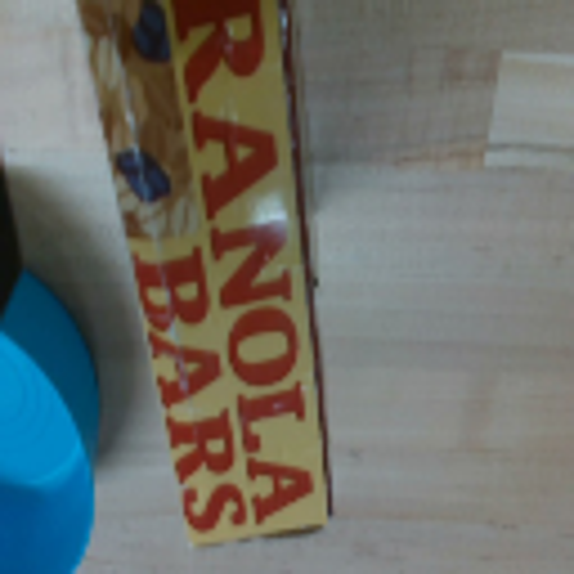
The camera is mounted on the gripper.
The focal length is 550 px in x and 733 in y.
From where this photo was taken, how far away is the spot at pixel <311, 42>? 0.192 metres
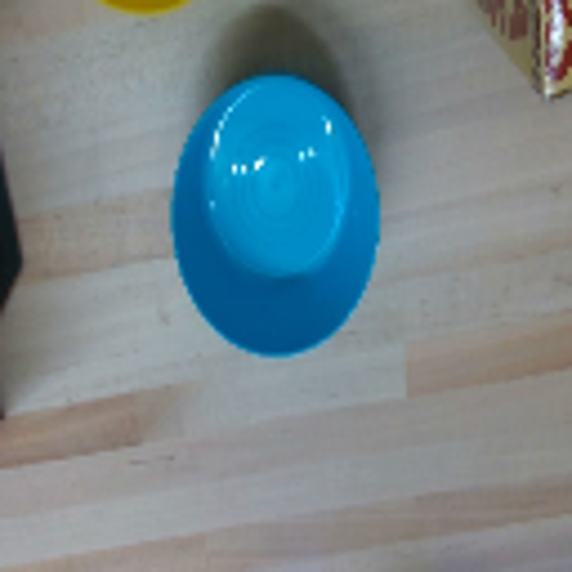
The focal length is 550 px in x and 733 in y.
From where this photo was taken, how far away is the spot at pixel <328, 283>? 0.343 metres
